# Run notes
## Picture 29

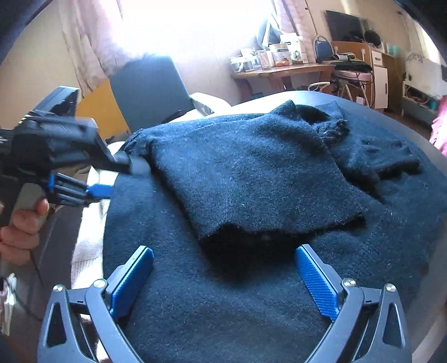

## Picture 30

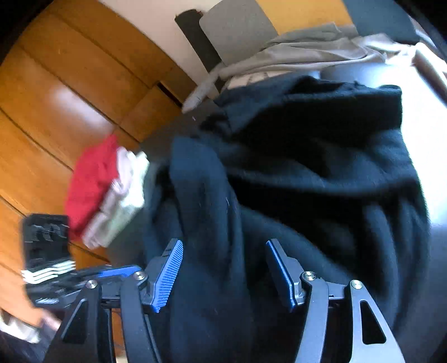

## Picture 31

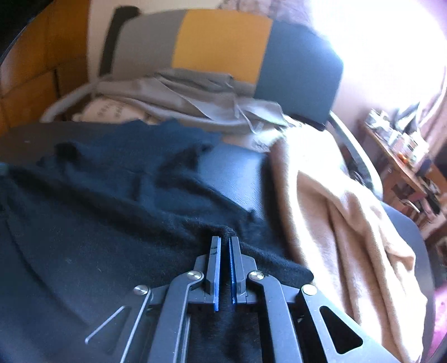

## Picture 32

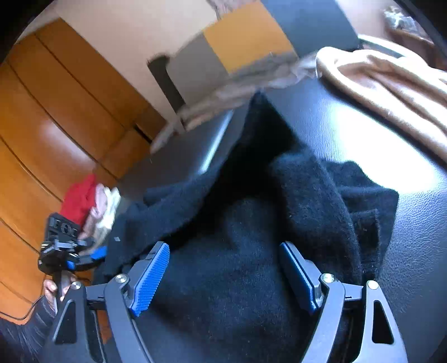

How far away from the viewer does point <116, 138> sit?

roughly 44.5 inches

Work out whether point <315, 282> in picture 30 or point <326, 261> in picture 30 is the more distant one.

point <326, 261> in picture 30

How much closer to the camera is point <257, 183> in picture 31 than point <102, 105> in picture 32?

31.5 inches

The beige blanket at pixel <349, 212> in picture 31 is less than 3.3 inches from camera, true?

no

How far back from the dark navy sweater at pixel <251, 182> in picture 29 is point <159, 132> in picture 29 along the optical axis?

roughly 4.7 inches

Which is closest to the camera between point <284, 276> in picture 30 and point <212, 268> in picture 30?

point <284, 276> in picture 30

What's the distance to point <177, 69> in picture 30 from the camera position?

roughly 44.5 inches

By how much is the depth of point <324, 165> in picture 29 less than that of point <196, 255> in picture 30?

1.1 inches

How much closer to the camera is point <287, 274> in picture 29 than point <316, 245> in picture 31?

2.5 inches

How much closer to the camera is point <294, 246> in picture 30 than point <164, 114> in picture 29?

28.5 inches

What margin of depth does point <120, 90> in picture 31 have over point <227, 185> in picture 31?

roughly 11.6 inches

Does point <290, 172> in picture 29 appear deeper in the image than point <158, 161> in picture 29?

no

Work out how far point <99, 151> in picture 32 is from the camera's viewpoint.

roughly 39.7 inches

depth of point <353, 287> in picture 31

roughly 5.1 inches

